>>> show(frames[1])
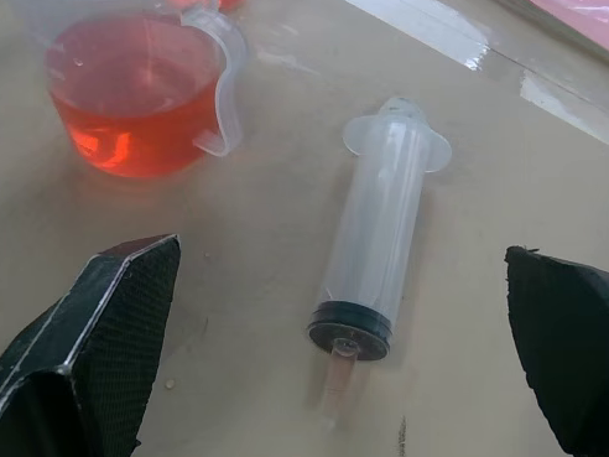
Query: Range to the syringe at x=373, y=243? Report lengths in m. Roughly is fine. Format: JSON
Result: {"value_m": 0.22}
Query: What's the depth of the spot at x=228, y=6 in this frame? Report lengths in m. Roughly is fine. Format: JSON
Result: {"value_m": 0.34}
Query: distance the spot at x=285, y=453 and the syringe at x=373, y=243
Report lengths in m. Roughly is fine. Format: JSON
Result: {"value_m": 0.09}
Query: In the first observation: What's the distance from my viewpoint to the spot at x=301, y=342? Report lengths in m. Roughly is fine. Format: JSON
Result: {"value_m": 0.20}
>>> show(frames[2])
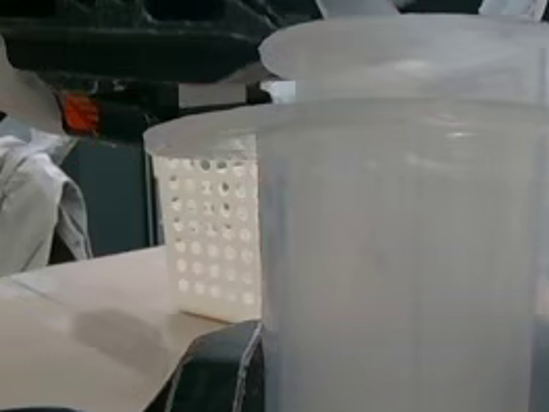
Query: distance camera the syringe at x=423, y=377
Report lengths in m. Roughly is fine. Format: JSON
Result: {"value_m": 0.07}
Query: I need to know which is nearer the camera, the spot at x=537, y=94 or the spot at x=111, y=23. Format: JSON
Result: {"value": "spot at x=537, y=94"}
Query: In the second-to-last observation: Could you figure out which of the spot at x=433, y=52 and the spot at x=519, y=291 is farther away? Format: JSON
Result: {"value": "spot at x=433, y=52"}
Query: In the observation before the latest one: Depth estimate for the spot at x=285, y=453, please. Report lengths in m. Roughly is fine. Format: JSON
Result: {"value_m": 0.18}
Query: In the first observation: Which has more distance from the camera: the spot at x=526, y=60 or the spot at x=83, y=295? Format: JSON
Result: {"value": "spot at x=526, y=60"}
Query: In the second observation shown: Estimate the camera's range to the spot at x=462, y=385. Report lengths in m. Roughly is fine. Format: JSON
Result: {"value_m": 0.07}
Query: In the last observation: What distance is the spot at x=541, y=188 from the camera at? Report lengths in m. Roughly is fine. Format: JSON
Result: {"value_m": 0.07}
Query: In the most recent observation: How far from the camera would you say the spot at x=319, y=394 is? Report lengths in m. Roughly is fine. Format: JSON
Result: {"value_m": 0.08}
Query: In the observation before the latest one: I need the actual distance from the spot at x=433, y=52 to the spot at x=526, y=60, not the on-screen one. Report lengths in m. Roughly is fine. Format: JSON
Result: {"value_m": 0.07}
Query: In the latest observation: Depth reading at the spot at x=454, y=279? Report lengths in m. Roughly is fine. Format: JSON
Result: {"value_m": 0.07}
